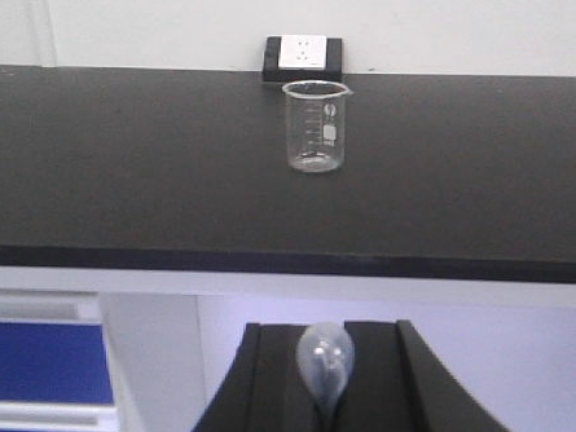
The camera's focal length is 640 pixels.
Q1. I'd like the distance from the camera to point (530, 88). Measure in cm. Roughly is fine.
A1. About 109 cm from the camera.

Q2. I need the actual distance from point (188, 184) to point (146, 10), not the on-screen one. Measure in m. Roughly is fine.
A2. Around 0.61 m, point to point.

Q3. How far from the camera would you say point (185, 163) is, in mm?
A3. It's 819 mm away.

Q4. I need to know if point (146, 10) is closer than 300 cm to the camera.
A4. yes

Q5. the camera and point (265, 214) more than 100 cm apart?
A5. no

